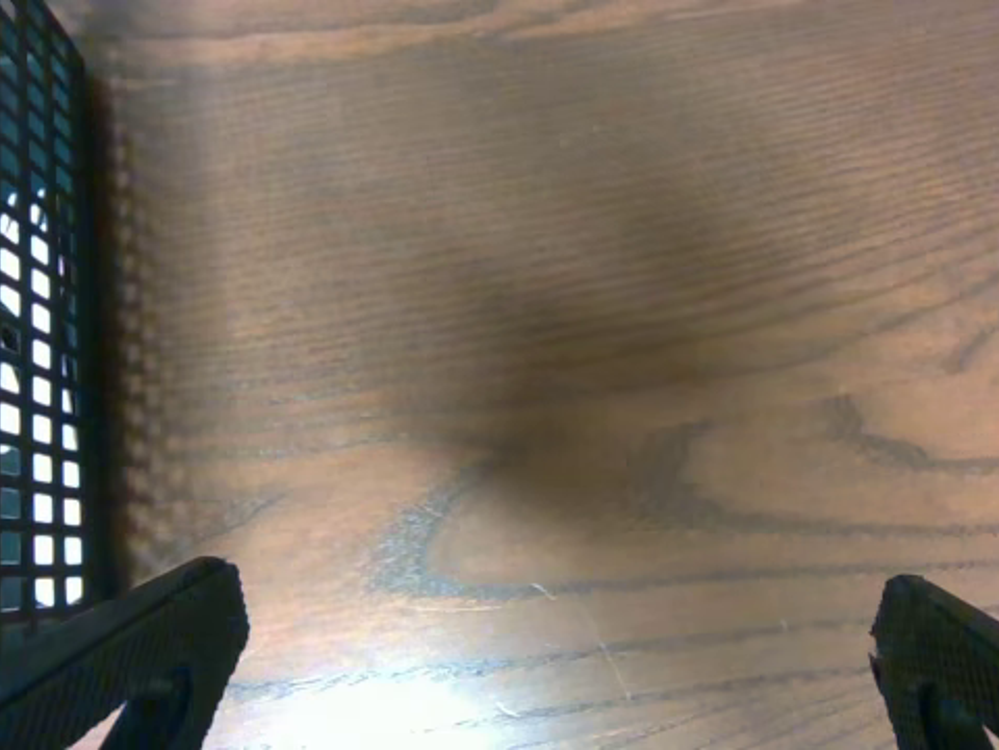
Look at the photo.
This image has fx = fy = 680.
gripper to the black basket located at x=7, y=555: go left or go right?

Left

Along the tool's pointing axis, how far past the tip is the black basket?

Approx. 7.5 cm

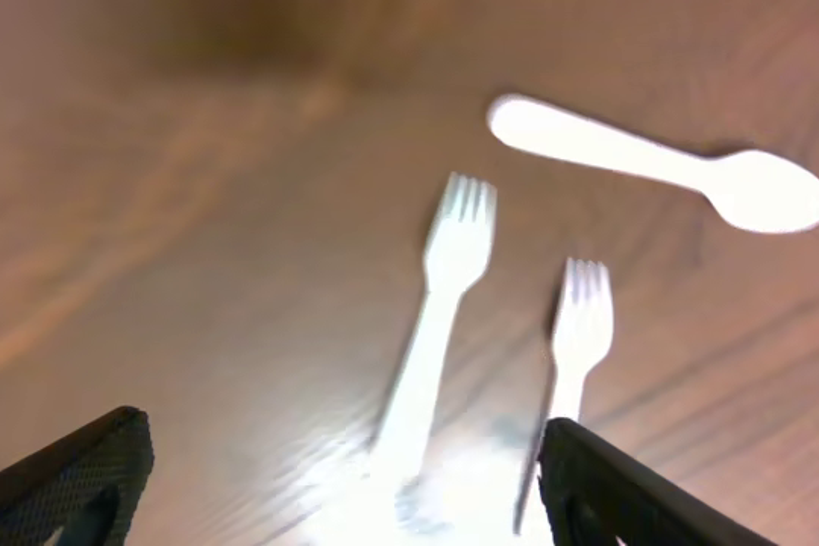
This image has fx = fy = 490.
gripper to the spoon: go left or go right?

Right

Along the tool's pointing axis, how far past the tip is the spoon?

Approx. 16.5 cm

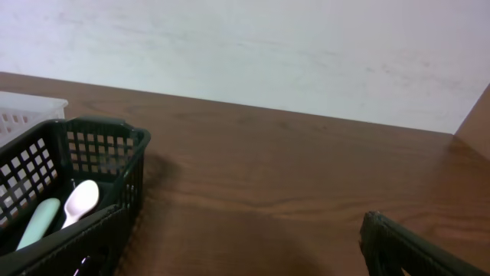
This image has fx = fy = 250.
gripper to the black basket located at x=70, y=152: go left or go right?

Left

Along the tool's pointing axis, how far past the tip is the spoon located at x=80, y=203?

Approx. 15.4 cm

